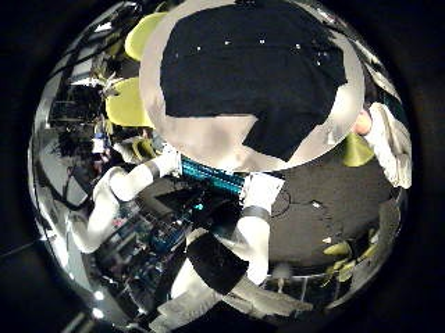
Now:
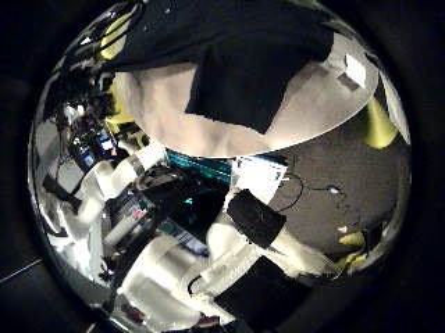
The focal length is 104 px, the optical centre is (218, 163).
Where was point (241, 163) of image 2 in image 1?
[252, 177]
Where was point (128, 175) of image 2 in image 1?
[144, 181]
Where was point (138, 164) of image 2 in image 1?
[155, 171]
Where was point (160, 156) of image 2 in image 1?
[174, 166]
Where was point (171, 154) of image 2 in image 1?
[186, 165]
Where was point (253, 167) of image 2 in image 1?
[263, 179]
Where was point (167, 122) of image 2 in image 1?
[202, 140]
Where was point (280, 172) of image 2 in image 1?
[280, 183]
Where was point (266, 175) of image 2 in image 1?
[271, 185]
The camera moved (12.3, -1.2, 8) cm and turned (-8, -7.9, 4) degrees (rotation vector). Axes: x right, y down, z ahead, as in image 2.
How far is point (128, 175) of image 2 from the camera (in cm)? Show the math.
Same point in image 1: (144, 181)
Lens distortion: too large to triangulate
Depth by eye ≈ 33.4 cm
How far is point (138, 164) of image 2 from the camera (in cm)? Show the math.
Same point in image 1: (155, 171)
Lens distortion: too large to triangulate
Depth by eye ≈ 36.8 cm
